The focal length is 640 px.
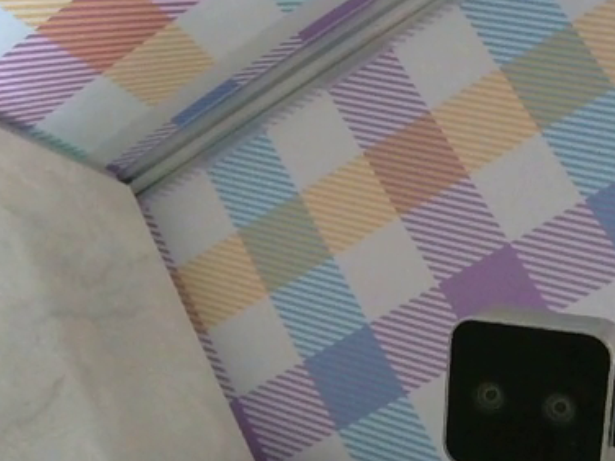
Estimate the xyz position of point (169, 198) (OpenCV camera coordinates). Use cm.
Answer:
(-16.8, -3.8, 80.8)

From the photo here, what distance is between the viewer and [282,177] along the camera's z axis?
76.8 centimetres

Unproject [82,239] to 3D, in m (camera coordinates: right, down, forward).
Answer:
(-0.203, 0.009, 0.600)

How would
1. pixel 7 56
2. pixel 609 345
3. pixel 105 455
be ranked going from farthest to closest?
1. pixel 7 56
2. pixel 105 455
3. pixel 609 345

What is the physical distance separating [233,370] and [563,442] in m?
0.616

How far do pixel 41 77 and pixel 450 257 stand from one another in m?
0.434

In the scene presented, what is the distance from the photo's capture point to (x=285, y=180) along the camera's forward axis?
0.766 m

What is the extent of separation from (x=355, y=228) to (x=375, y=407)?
0.201m

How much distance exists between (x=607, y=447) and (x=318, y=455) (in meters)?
0.576

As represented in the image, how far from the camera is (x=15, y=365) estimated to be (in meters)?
0.427

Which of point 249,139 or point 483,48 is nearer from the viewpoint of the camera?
point 483,48

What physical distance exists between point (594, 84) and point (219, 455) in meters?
0.539

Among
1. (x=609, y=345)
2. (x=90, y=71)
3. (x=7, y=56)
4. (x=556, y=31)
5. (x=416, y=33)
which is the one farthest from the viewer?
(x=416, y=33)

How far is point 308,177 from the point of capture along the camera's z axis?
0.758 metres

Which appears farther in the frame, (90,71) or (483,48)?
(483,48)

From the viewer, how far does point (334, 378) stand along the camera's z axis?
2.302 ft

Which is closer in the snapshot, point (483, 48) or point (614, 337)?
point (614, 337)

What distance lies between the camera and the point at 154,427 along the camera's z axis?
52.4 centimetres

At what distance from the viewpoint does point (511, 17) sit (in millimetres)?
719

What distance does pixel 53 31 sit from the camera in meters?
0.571

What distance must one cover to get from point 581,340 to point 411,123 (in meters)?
0.602

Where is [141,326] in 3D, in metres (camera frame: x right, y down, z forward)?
(-0.154, 0.090, 0.603)

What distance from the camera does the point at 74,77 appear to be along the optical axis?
24.77 inches
